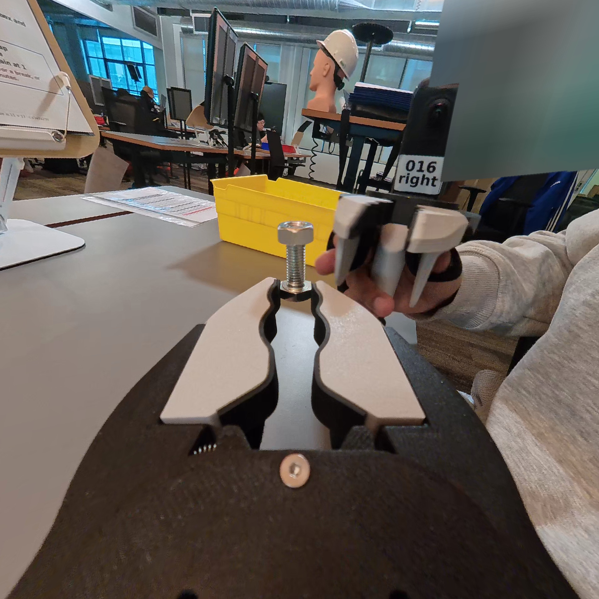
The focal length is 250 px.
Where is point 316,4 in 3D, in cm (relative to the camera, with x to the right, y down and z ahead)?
(26.3, -464.2, 395.4)

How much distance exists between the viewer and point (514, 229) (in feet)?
6.211

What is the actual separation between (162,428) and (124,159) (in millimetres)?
3254

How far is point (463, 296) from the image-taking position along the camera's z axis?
0.268m

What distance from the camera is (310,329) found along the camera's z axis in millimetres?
289

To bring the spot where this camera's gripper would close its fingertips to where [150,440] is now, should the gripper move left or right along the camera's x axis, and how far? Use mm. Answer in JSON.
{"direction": "left", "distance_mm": 33}

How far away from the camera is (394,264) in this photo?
0.195 meters

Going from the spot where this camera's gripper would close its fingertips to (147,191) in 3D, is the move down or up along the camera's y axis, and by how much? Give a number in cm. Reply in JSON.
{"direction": "up", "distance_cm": 29.5}

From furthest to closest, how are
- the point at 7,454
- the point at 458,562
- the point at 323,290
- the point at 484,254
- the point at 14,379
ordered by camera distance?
the point at 484,254 → the point at 14,379 → the point at 7,454 → the point at 323,290 → the point at 458,562

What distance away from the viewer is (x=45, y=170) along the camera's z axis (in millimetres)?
3689

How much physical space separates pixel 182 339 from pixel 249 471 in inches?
2.07

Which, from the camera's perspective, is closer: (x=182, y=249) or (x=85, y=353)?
(x=85, y=353)

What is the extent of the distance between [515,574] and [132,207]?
70.6 centimetres

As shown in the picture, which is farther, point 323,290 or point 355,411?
point 323,290

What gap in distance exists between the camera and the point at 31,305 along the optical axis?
0.830ft

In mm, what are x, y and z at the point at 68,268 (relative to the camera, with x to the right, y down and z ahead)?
(-294, -40, 320)

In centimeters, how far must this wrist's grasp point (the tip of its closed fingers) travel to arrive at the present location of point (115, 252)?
36.0

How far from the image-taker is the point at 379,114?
145.2 centimetres

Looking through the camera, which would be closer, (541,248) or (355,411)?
(355,411)

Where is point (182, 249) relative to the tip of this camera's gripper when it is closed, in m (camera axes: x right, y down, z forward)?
(-0.193, -0.074, 0.275)

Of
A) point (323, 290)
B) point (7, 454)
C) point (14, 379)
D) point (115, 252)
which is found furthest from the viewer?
point (115, 252)

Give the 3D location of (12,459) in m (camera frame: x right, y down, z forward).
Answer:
(-0.165, 0.092, 0.145)

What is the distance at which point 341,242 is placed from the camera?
153 millimetres

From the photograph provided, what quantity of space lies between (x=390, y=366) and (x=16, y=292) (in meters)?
0.379

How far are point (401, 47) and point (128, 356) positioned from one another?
6.797 m

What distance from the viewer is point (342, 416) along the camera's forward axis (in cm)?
6.9
